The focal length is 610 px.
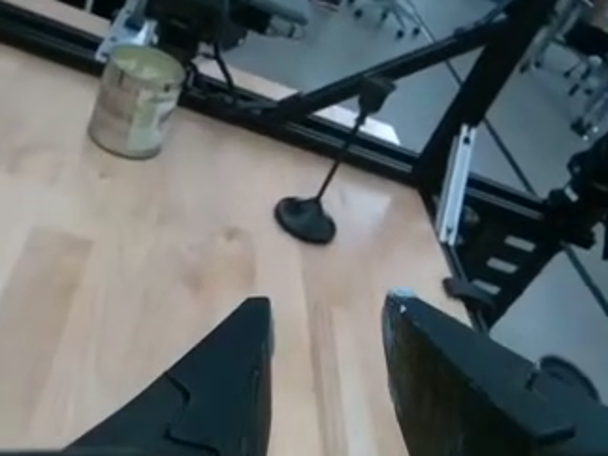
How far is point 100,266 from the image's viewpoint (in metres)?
0.471

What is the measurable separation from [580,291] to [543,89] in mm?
3062

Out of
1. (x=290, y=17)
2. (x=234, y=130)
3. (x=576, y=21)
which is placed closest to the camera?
(x=234, y=130)

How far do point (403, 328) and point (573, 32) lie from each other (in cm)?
644.3

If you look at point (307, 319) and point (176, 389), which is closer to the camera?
point (176, 389)

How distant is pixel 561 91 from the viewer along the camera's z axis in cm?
564.5

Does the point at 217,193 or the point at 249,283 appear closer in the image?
the point at 249,283

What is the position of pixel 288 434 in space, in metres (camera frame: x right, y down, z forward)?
(-0.011, 0.143, 0.427)

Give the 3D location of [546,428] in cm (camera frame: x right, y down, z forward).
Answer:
(2.4, 2.0, 6.3)

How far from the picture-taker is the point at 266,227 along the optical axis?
61.0 cm

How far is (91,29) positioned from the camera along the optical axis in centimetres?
77.4

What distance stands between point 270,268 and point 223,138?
21.9cm

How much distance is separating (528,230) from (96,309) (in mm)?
655

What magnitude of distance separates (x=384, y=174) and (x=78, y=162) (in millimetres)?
411

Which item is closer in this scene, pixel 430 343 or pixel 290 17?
pixel 430 343

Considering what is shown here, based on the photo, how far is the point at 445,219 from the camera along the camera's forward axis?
2.491ft

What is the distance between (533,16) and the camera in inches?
27.88

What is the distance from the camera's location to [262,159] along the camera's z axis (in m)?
0.717

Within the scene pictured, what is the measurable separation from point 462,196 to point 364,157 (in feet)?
0.437

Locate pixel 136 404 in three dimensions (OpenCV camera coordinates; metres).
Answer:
(-0.019, 0.020, 0.067)

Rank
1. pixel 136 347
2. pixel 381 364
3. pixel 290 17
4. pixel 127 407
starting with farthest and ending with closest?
pixel 290 17, pixel 381 364, pixel 136 347, pixel 127 407

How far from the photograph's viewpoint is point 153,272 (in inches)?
19.32

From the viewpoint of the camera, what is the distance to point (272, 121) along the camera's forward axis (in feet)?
2.496
